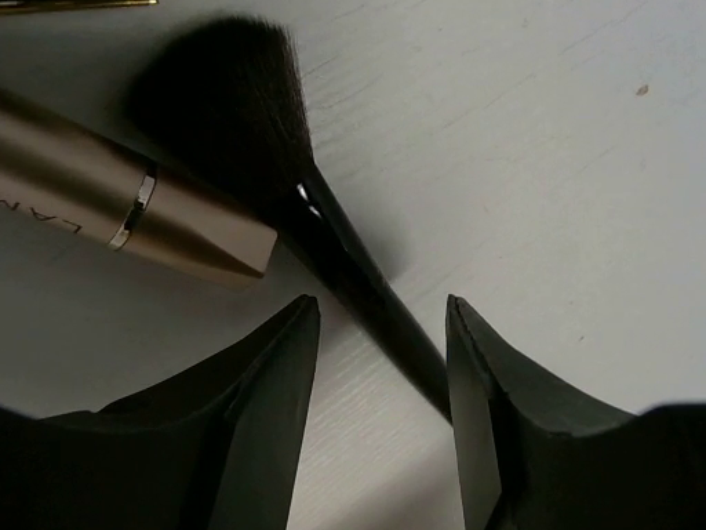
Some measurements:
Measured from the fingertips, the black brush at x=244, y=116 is 62 millimetres away.
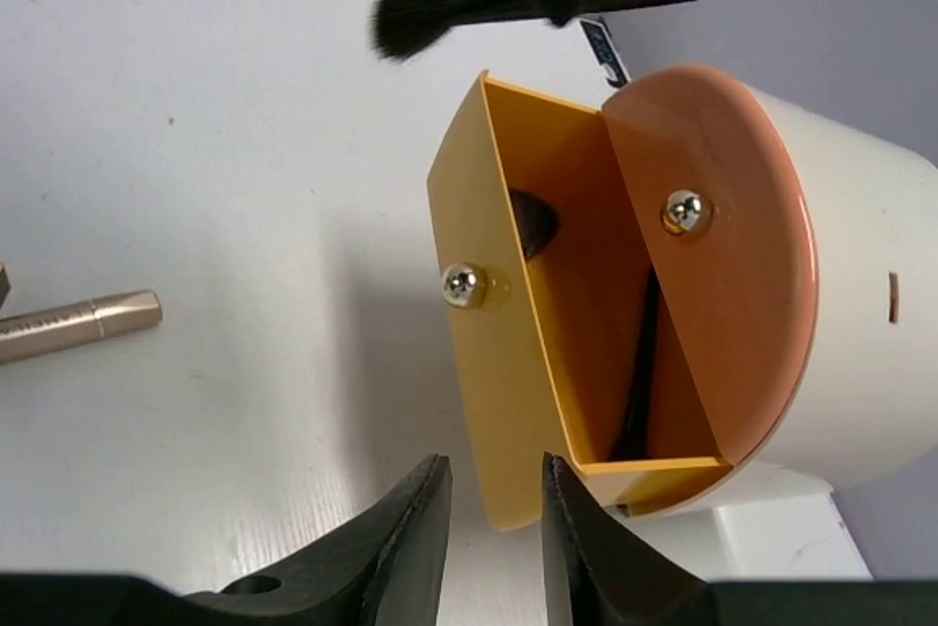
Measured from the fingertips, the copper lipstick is 306 millimetres away.
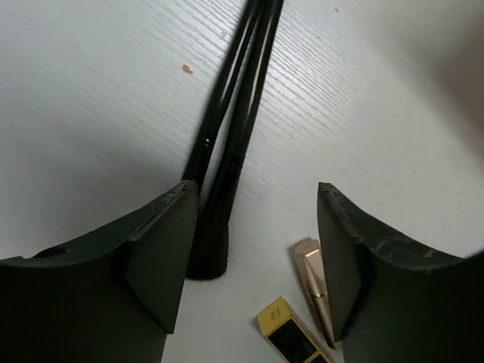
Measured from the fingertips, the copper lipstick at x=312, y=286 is 118 millimetres away.
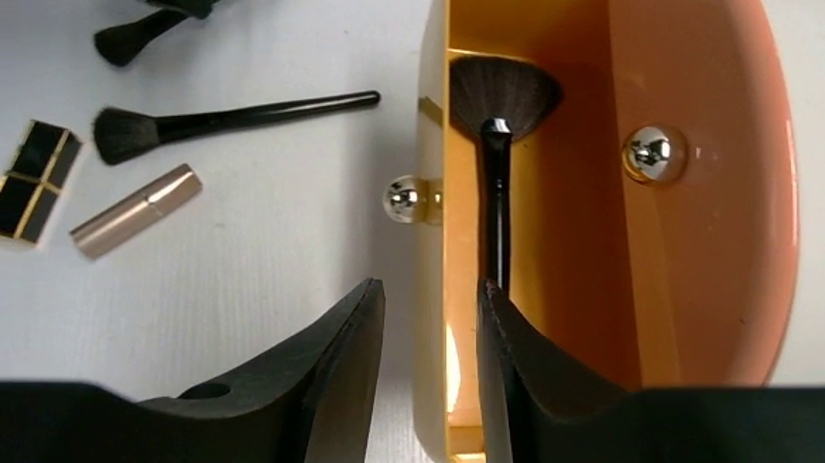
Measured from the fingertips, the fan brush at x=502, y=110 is 173 millimetres away.
